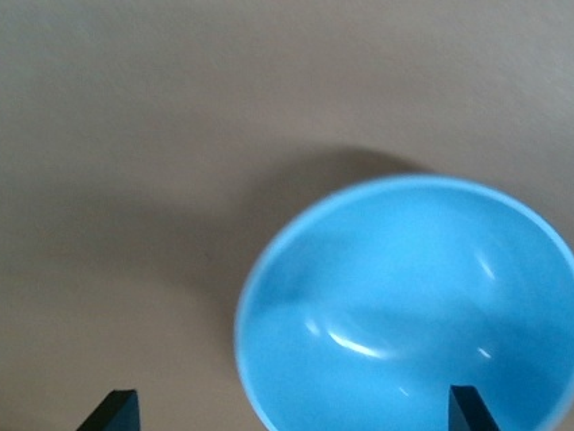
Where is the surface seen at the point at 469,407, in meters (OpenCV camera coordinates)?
(0.047, 0.049, 0.131)

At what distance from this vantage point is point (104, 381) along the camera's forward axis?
276mm

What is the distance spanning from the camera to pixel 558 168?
0.23m

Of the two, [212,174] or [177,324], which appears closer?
[212,174]

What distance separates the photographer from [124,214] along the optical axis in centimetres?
24.6

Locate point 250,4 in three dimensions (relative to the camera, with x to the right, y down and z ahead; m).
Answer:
(-0.015, -0.086, 0.213)

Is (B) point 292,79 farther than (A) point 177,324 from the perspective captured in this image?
No

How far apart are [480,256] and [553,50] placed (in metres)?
0.09

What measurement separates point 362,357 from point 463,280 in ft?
0.20

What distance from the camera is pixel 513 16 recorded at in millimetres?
207

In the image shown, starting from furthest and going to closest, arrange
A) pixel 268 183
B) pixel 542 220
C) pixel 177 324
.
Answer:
1. pixel 177 324
2. pixel 268 183
3. pixel 542 220

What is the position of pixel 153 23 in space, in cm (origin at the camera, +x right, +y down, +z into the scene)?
(-5.5, -7.9, 21.9)

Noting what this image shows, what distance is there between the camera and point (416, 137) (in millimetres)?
226

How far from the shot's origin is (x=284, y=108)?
226 millimetres

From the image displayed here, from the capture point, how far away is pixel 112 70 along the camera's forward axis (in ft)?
0.74

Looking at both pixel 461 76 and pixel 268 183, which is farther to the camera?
pixel 268 183

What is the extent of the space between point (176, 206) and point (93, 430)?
0.12 meters

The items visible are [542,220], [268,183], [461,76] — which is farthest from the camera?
[268,183]

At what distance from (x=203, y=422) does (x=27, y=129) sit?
16.8cm

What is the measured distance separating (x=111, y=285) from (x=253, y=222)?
7.6 centimetres

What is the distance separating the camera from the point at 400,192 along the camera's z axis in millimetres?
220

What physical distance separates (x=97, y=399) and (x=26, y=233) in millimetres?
94

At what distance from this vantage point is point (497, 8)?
20.7 centimetres
